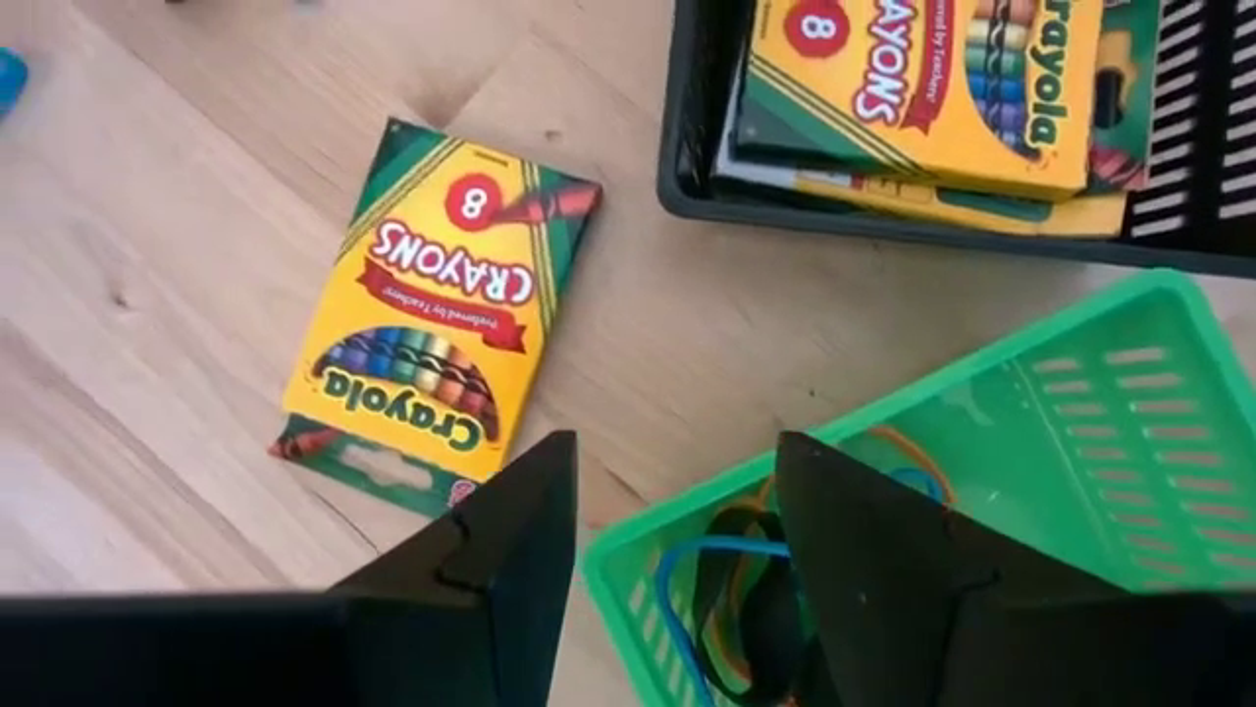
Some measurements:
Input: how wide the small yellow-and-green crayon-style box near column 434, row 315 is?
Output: Maybe 6.9 centimeters.
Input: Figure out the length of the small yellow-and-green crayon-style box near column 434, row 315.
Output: 11.4 centimeters end to end.
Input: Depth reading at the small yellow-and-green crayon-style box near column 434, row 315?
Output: About 19.2 centimeters.
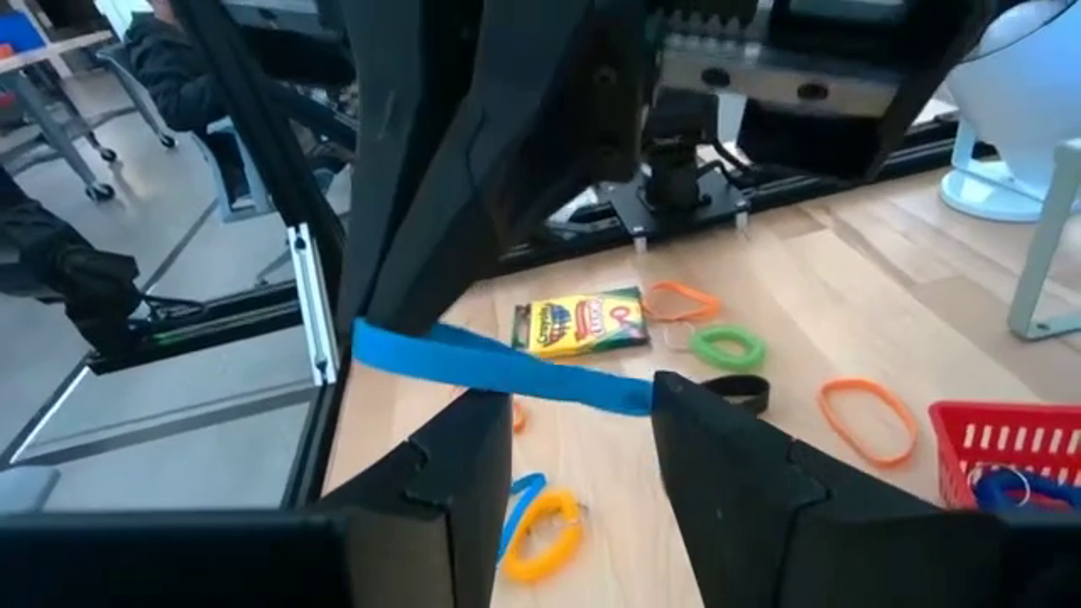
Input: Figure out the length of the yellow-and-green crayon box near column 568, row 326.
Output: 11.2 centimeters end to end.
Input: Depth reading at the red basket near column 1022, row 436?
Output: About 27.4 centimeters.
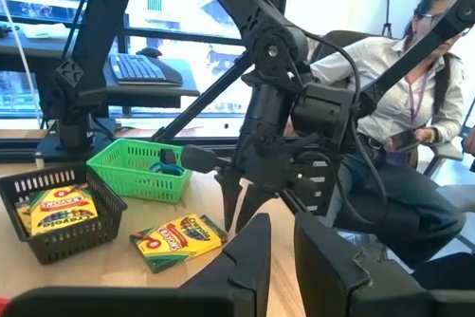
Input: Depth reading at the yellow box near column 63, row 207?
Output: About 39.2 centimeters.
